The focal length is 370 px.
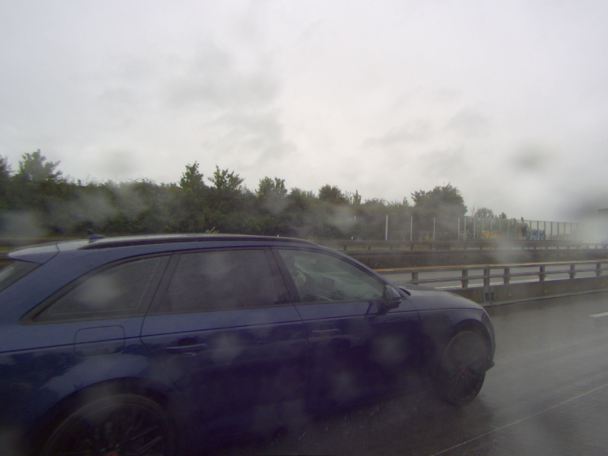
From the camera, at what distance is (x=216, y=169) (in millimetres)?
40752

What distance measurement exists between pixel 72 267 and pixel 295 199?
4437cm

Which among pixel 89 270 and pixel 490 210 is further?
pixel 490 210

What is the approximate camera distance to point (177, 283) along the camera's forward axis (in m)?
2.24

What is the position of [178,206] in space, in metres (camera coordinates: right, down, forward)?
(-12.47, -2.01, 36.81)

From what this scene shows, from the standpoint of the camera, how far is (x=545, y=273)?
369 inches

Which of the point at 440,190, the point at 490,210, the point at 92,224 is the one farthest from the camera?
the point at 490,210

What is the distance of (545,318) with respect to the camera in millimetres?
9243

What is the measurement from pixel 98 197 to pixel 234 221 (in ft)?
43.1

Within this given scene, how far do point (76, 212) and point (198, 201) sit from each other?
37.1ft

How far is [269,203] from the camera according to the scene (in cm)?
4475

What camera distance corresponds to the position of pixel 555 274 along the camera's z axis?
9326 mm

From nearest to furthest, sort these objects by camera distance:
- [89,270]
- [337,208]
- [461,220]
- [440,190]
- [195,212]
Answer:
[89,270] < [195,212] < [337,208] < [461,220] < [440,190]

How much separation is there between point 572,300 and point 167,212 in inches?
1328

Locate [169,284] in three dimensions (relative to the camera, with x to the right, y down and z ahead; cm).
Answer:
(-83, 33, 228)

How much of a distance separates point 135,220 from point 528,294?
32830mm

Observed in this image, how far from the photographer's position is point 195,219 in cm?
3676

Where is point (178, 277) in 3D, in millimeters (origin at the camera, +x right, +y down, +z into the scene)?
(-801, 307, 2372)

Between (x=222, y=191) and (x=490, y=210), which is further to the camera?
(x=490, y=210)

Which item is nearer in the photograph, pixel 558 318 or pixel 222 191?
pixel 558 318

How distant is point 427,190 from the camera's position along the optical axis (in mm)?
60796

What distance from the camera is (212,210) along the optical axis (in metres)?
39.4

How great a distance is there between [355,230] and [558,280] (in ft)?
123
